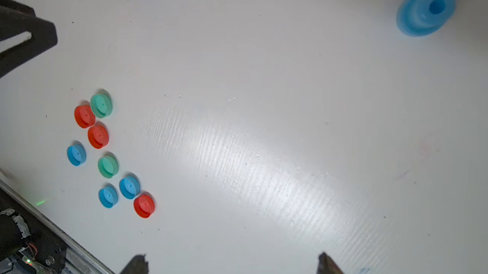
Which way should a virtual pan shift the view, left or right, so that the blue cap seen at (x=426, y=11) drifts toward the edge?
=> left
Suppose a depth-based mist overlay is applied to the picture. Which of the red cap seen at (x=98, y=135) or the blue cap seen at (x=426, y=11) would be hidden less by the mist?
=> the blue cap
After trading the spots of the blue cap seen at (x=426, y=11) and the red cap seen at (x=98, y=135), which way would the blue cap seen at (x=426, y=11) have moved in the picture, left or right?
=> left
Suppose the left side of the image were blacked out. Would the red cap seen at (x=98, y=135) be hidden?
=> yes
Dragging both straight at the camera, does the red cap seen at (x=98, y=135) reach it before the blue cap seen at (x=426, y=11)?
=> no
